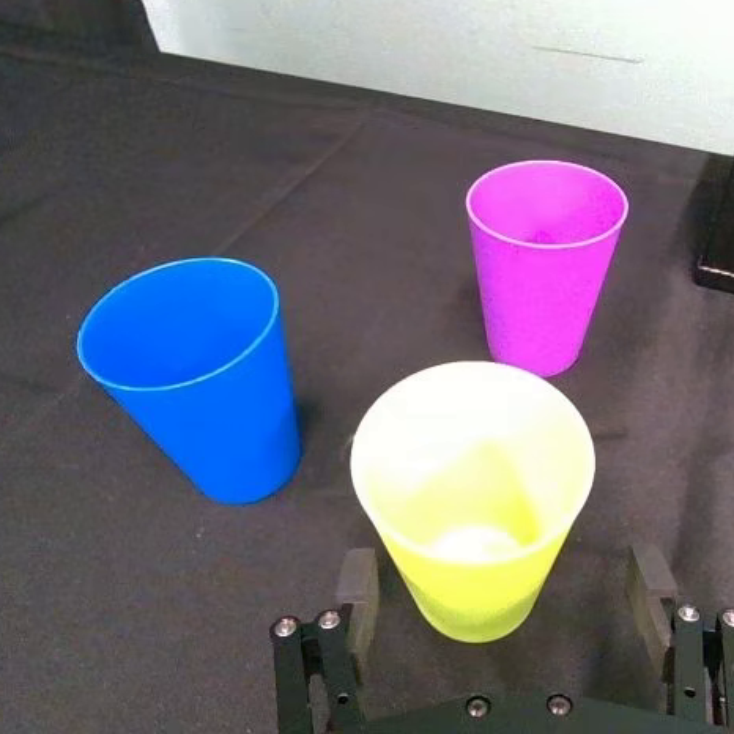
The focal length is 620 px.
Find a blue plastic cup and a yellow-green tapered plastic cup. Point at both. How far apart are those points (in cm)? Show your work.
Blue plastic cup: at (197, 381), depth ≈ 18.2 cm
Yellow-green tapered plastic cup: at (473, 498), depth ≈ 21.9 cm
Gap across the image ≈ 9.2 cm
Depth gap = 21.9 - 18.2 = 3.7 cm
Total distance = √(gap across the image² + depth gap²) = √(9.2² + 3.7²) = 9.9 cm
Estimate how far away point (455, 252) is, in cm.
35.7
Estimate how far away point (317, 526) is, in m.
0.240
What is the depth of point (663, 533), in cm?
23.5
